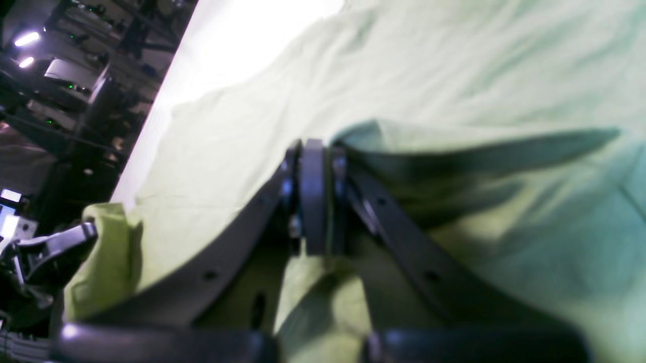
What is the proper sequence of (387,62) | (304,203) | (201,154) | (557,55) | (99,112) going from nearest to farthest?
1. (304,203)
2. (557,55)
3. (387,62)
4. (201,154)
5. (99,112)

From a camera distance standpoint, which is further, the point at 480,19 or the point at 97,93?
the point at 97,93

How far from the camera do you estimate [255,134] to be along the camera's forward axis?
0.970 feet

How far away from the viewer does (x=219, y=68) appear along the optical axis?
0.445 m

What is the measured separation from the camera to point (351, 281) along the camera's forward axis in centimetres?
16.3

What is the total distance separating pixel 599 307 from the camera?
0.096m

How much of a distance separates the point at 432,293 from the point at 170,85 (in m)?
0.695

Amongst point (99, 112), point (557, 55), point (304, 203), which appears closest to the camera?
point (304, 203)

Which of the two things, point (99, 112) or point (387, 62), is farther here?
point (99, 112)

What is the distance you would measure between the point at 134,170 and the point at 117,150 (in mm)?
351

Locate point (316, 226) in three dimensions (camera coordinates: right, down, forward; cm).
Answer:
(-0.2, 1.5, 9.1)

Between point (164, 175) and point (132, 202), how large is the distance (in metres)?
0.107

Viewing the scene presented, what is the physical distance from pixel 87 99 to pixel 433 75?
3.182ft

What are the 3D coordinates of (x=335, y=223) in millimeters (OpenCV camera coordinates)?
(4, 14, 96)

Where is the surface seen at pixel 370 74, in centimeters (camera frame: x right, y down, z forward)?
(3.6, -8.2, 21.1)

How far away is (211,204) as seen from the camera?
0.987ft

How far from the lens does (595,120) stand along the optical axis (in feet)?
0.377

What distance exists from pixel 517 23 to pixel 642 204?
115mm

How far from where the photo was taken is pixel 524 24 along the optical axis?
0.505ft

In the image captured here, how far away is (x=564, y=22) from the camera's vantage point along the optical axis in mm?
141

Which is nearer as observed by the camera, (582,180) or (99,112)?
(582,180)

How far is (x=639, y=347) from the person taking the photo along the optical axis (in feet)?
0.293

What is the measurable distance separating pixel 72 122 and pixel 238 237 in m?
0.989
